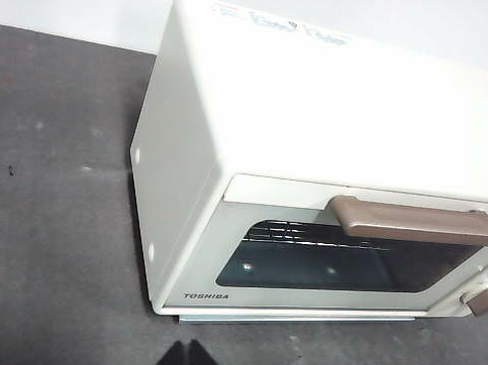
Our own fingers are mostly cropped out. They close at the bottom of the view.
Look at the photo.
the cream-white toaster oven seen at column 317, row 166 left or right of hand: right
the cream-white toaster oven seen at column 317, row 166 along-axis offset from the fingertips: 180 millimeters
